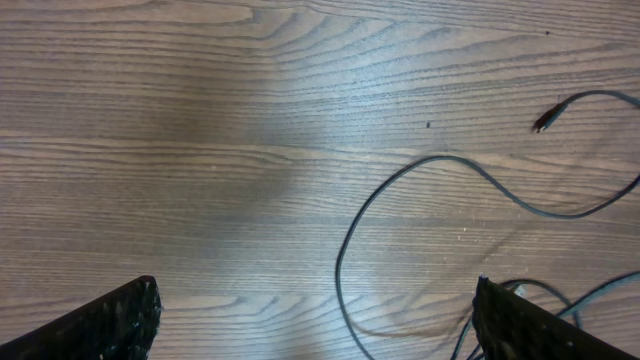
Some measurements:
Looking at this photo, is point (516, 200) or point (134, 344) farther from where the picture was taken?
Point (516, 200).
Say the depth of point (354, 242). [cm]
Approximately 35 centimeters.
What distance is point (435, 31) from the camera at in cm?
Approximately 31 centimeters.
